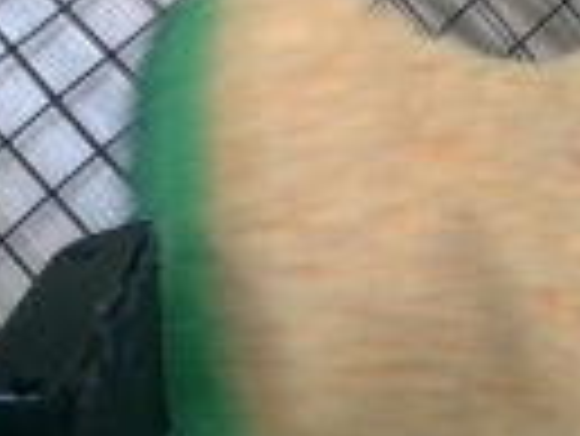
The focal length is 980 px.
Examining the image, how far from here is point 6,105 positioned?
185 mm

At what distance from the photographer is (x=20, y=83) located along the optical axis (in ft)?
0.609

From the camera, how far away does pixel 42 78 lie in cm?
18.6

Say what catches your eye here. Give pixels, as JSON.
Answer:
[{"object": "yellow sponge", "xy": [397, 303]}]

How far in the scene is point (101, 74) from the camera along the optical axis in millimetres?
187

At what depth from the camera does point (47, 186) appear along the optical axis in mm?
181

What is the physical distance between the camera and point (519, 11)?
0.645 feet

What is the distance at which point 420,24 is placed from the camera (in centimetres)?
19.3

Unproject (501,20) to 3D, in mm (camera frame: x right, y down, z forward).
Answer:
(42, -40, 196)

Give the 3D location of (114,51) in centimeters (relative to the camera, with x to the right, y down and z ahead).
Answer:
(-3.3, -3.2, 18.8)

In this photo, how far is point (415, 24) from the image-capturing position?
0.193 metres
